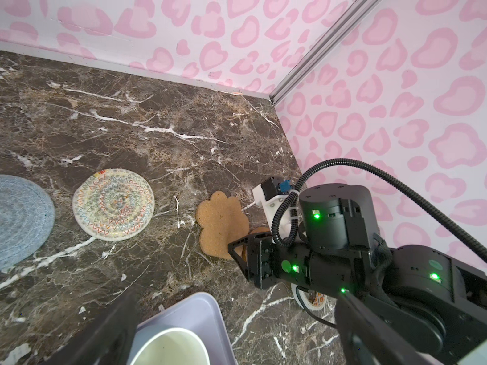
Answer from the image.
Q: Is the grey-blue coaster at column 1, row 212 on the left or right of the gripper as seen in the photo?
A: Left.
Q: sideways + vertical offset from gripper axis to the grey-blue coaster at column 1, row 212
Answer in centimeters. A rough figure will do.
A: 27 cm to the left / 5 cm down.
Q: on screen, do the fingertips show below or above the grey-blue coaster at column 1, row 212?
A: Below.
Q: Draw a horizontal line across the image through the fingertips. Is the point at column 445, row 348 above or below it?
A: Below.
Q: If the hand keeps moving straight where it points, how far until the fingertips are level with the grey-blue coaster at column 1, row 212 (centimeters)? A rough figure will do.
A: ~14 cm.
